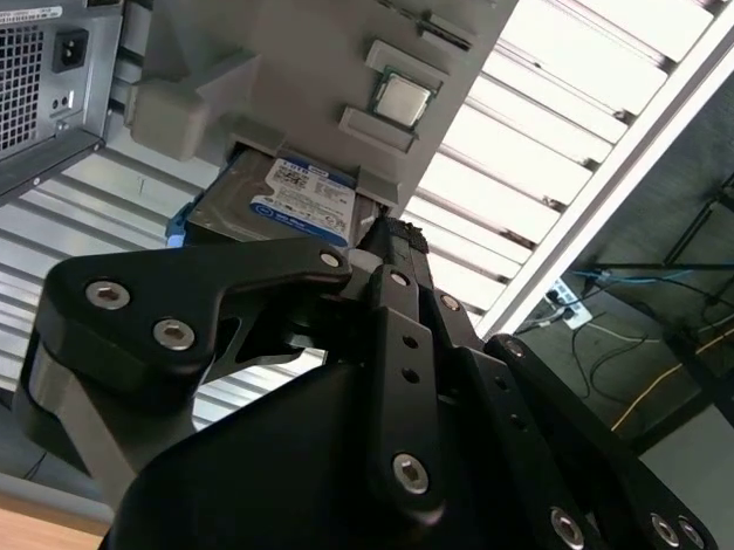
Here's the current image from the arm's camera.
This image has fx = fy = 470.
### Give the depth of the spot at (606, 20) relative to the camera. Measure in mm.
307 millimeters

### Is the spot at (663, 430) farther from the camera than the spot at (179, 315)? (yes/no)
Yes

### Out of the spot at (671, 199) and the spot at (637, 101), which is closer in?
The spot at (637, 101)

